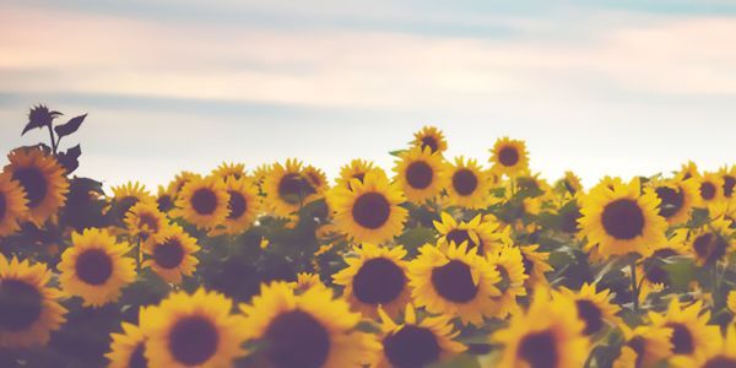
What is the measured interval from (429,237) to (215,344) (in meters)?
3.90

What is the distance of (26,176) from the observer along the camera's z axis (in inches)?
235

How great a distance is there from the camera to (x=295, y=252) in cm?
722

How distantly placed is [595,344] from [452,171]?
686 cm

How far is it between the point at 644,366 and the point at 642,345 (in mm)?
101

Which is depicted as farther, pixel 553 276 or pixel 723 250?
pixel 553 276

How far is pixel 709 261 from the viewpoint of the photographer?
5617 millimetres

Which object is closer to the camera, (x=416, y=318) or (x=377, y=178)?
(x=416, y=318)

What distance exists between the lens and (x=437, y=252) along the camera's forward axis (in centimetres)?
477

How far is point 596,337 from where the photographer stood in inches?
149

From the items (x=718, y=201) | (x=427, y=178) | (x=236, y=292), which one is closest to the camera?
(x=236, y=292)

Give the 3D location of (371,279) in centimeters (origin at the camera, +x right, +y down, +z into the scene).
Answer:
(1, 45, 497)

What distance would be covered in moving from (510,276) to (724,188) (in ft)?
27.9

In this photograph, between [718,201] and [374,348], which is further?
[718,201]

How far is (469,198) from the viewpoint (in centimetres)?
1027

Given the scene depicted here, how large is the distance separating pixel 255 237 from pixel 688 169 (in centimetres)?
658

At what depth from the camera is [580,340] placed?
2.52 metres

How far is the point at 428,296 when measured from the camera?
4.68m

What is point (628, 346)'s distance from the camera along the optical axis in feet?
11.7

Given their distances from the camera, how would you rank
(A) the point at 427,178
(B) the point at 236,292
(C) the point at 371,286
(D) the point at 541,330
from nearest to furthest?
(D) the point at 541,330 < (C) the point at 371,286 < (B) the point at 236,292 < (A) the point at 427,178

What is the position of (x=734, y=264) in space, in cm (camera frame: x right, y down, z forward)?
(220, 48, 626)

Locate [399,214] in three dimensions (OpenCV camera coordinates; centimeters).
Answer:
(22, 21, 730)

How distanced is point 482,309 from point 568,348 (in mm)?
2232
